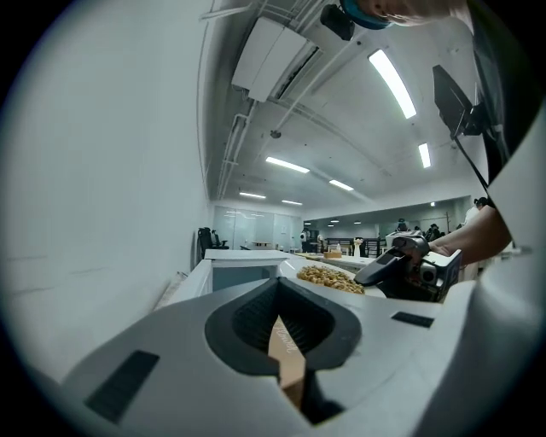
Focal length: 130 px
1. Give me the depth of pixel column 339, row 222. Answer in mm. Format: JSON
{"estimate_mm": 5733}
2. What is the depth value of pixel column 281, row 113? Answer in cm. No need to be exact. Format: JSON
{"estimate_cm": 229}
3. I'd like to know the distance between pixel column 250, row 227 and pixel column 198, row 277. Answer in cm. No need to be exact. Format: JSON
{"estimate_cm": 504}
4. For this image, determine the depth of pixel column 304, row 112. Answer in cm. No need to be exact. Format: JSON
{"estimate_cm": 192}
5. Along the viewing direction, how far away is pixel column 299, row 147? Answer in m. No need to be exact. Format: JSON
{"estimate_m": 3.39}
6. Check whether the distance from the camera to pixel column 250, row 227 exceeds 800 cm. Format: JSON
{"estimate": false}
